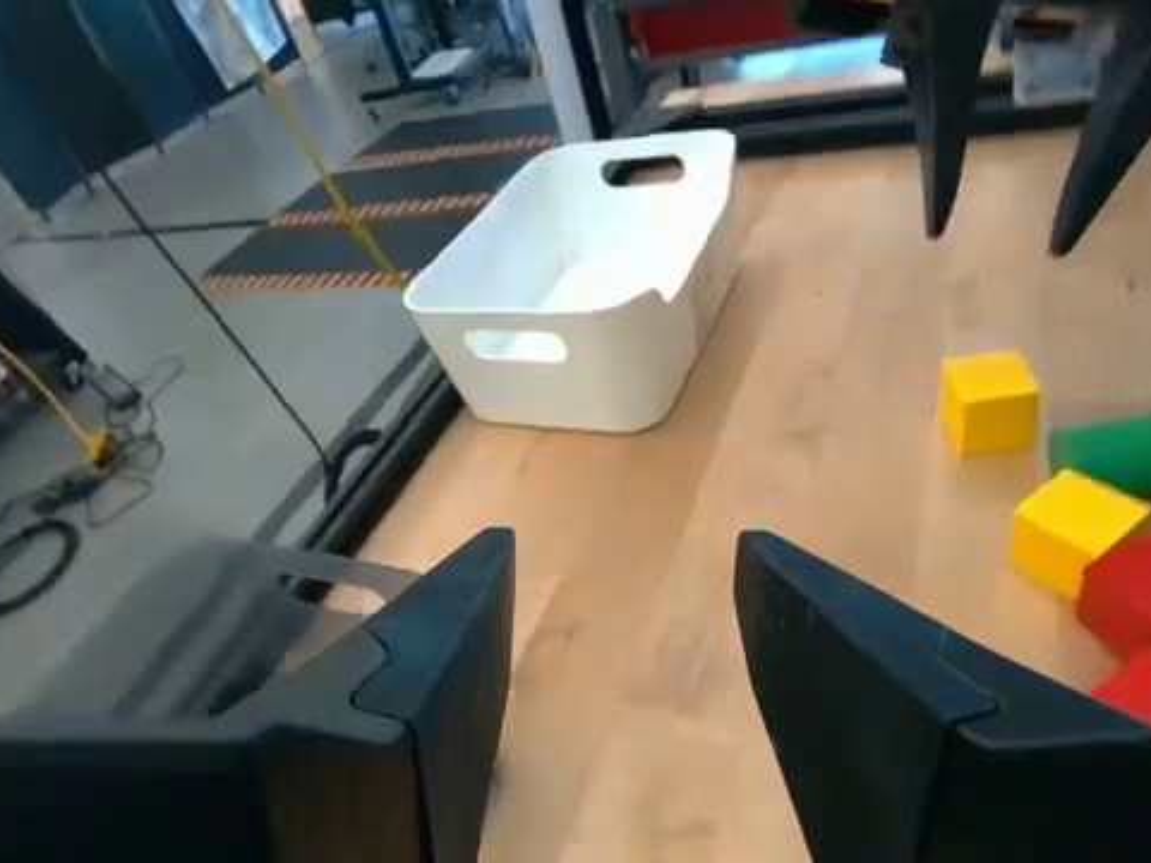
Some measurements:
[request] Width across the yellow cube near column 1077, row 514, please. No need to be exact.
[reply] 0.04 m
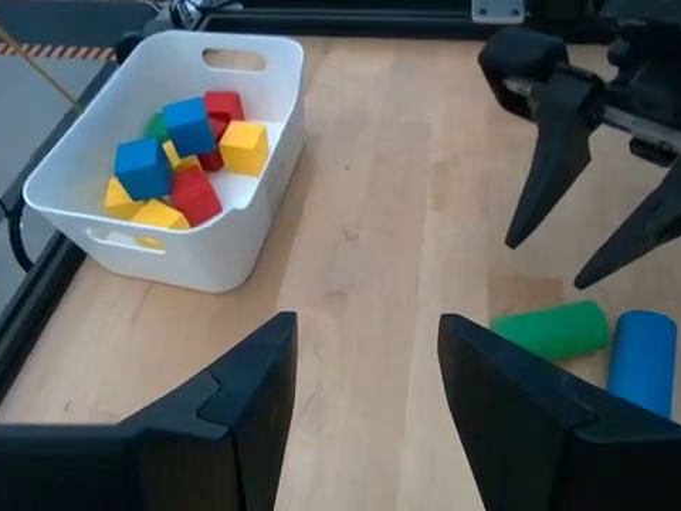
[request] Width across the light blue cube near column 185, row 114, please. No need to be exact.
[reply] 0.03 m
